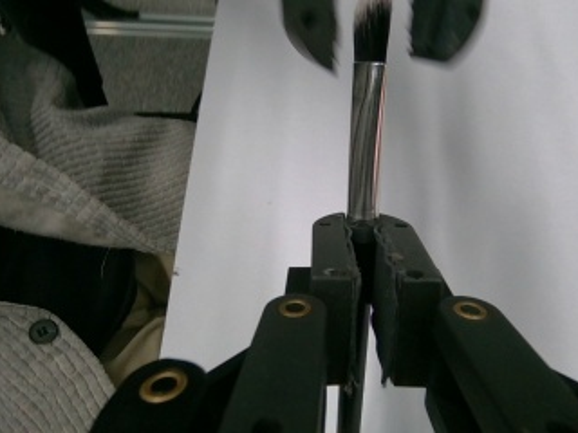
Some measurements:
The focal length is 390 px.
**Distance of the point at (93, 262) from the lens?**
0.292 m.

**How far off is the point at (452, 304) from whoever took this picture?**
0.070 m.

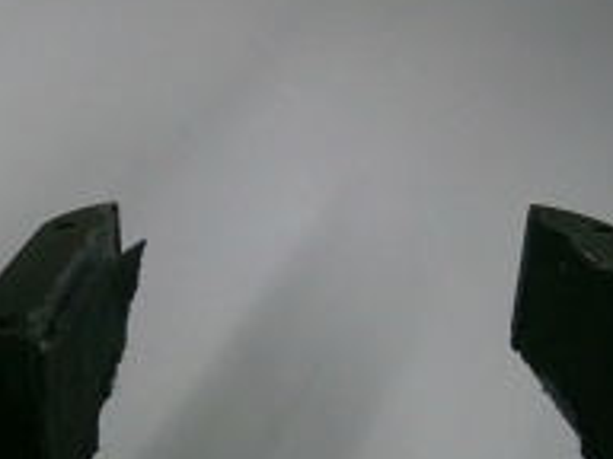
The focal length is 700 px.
**Distance of the point at (598, 186) from the lens?**
0.234 m.

**How far off is the point at (282, 345) from whoever took this picture?**
0.185 m.

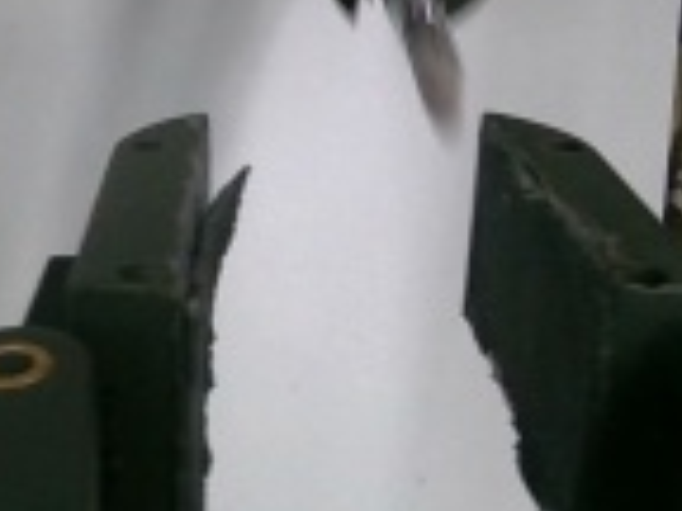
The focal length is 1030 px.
**Distance of the point at (608, 59) from the lens?**
0.248 m.

**How far off is the point at (196, 257) from whoever took this picture?**
0.085 m.

